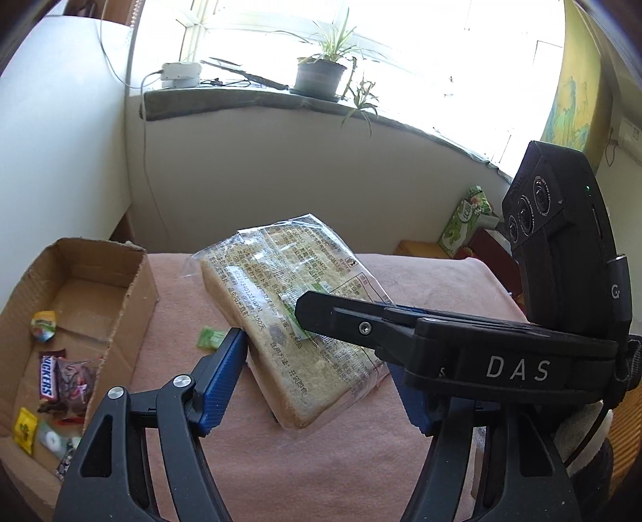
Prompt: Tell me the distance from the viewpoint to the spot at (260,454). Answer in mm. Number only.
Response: 152

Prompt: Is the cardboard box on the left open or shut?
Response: The cardboard box is open.

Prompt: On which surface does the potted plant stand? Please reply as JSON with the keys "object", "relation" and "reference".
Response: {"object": "potted plant", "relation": "on", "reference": "windowsill"}

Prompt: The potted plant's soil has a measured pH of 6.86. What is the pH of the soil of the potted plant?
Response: pH 6.86

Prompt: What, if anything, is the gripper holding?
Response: The gripper is holding a flat, bread-like item in a clear printed plastic package.

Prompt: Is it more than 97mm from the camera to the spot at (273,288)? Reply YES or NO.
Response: YES.

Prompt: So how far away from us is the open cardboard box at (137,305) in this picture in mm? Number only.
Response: 177

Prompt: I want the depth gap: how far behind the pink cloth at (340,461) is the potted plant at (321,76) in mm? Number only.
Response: 350

